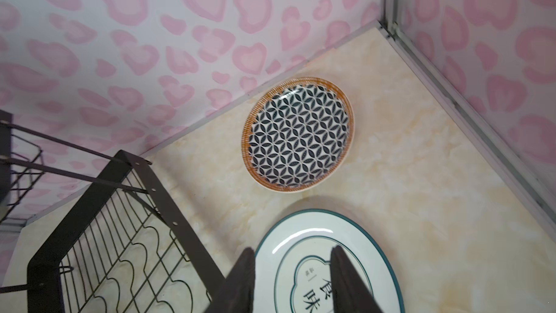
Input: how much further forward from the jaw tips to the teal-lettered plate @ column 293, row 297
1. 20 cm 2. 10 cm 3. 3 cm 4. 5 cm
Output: 2.
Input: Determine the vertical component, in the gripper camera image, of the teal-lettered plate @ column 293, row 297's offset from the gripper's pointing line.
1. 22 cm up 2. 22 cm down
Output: 2.
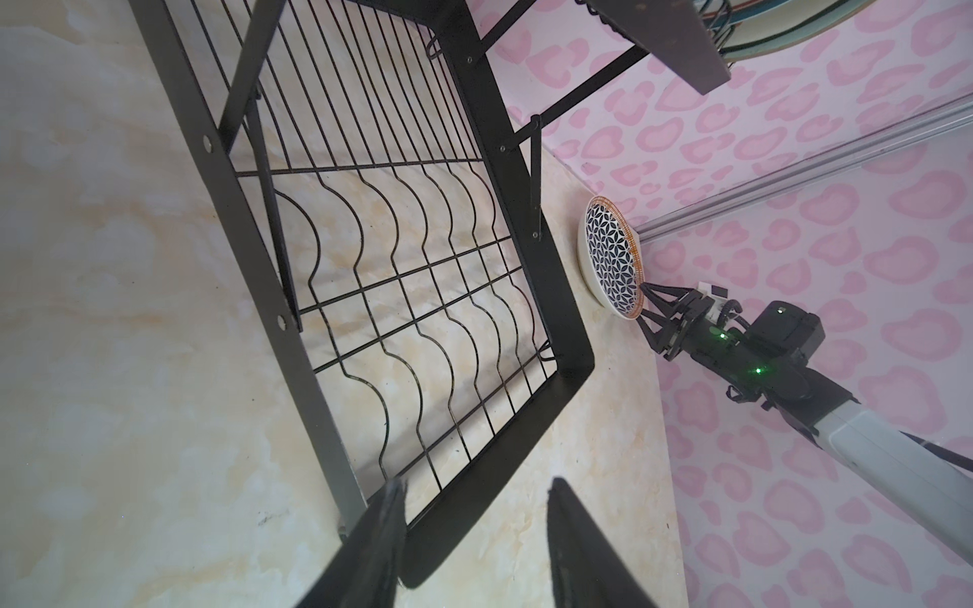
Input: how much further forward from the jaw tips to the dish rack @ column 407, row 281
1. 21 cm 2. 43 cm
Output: 1.
